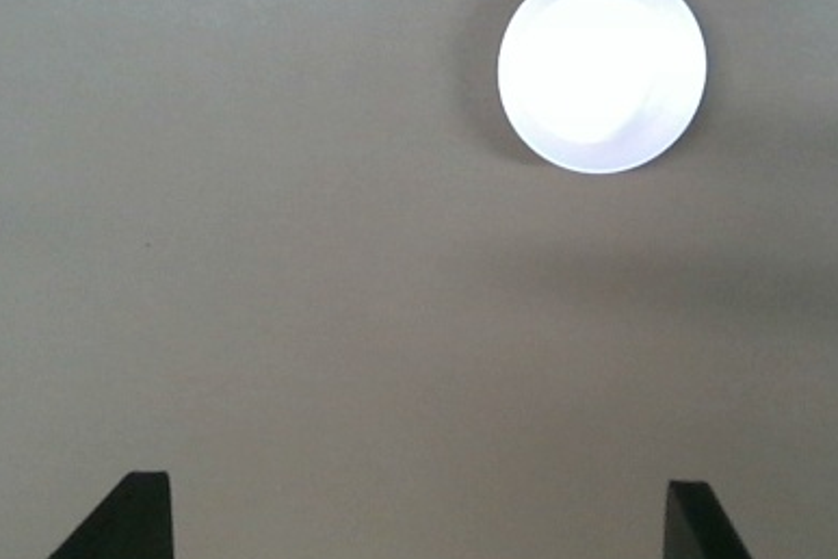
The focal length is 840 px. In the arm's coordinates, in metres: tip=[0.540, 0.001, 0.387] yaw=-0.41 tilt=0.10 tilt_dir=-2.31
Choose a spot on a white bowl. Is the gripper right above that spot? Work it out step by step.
White bowl: at (603, 50)
Spot straight below the gripper: (476, 196)
Error right in the picture ≈ 0.079 m
Error up in the picture ≈ 0.092 m
Picture right, in the arm's axes = (cos(yaw), sin(yaw)) = (cos(-0.41), sin(-0.41)) = (0.917, -0.399)
Picture up, in the arm's axes = (-sin(yaw), cos(yaw)) = (0.399, 0.917)
Move = error right × picture right + error up × picture up = 0.079 × (0.917, -0.399) + 0.092 × (0.399, 0.917) = (0.109, 0.053) m
Goal = tip + move = (0.540, 0.001) + (0.109, 0.053) = (0.649, 0.054) m
Distance to move = √(0.109² + 0.053²) = 0.121 m
Lined up (within 0.02 m)? 0.121 ≥ 0.02, so no
